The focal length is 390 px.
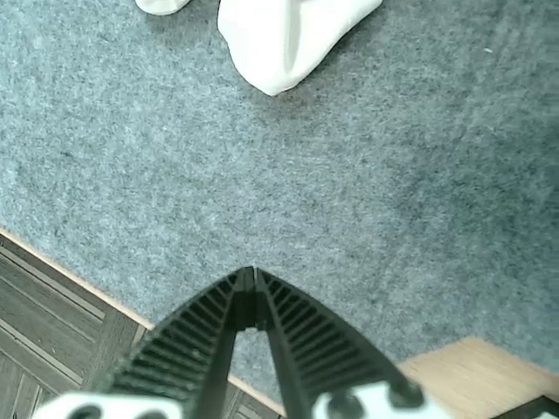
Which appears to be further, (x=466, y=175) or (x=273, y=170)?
(x=273, y=170)

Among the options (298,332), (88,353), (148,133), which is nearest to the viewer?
(298,332)

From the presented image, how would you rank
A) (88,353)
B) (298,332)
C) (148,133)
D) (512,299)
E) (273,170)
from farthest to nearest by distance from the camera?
(88,353), (148,133), (273,170), (512,299), (298,332)

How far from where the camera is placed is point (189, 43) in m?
0.23

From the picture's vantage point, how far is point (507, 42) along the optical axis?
18.1 centimetres

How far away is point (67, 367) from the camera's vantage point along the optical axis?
1.22 meters

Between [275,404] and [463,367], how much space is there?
11.0cm

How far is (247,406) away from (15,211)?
3.069ft

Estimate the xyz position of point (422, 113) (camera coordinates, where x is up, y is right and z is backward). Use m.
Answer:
(0.049, 0.071, -0.196)

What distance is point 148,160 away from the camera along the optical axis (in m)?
0.25

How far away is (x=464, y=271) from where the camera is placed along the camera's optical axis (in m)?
0.20

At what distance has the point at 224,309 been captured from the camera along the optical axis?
10.8 centimetres

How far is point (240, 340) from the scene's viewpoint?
0.798ft

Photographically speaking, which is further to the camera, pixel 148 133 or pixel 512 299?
pixel 148 133

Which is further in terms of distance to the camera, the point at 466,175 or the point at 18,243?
the point at 18,243

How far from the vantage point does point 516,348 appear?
18.7 centimetres

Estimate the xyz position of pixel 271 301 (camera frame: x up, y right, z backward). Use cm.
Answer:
(-2.5, -0.2, -11.0)

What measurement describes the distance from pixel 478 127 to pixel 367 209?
0.213 feet

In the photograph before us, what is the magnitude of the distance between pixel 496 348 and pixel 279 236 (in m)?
0.12

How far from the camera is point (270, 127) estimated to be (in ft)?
0.73

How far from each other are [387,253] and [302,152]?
0.07m

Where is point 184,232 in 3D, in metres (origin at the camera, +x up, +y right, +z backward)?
(-0.014, -0.059, -0.248)

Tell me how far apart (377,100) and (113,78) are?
0.17 m
